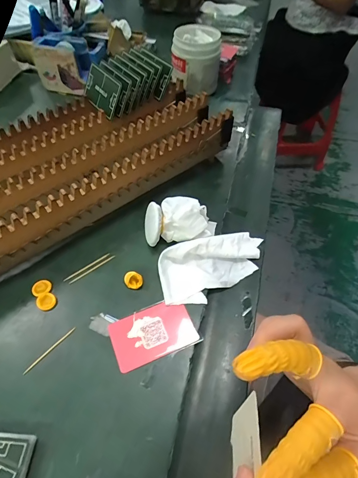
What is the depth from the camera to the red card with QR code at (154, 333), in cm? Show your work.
Opposite edges: (113, 350), (190, 317)
True size across the line of sight ≈ 8.9 cm
Size in pixels = √((190 - 113)² + (350 - 317)²) = 84 px
Focal length ≈ 300 px
Distance = focal length × true size / size in pixels = 300 × 8.9 / 84 = 31.8 cm
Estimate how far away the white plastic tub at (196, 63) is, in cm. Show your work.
Opposite edges: (194, 23), (194, 95)
True size across the line of sight ≈ 14.5 cm
Size in pixels = 95 - 23 = 72 px
Distance = focal length × true size / size in pixels = 300 × 14.5 / 72 = 60.4 cm
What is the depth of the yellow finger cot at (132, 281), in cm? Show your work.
Opposite edges: (123, 280), (143, 280)
True size across the line of sight ≈ 2.3 cm
Size in pixels = 143 - 123 = 20 px
Distance = focal length × true size / size in pixels = 300 × 2.3 / 20 = 34.5 cm
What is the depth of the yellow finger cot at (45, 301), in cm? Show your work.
Opposite edges: (35, 302), (57, 302)
True size across the line of sight ≈ 2.4 cm
Size in pixels = 57 - 35 = 22 px
Distance = focal length × true size / size in pixels = 300 × 2.4 / 22 = 32.7 cm
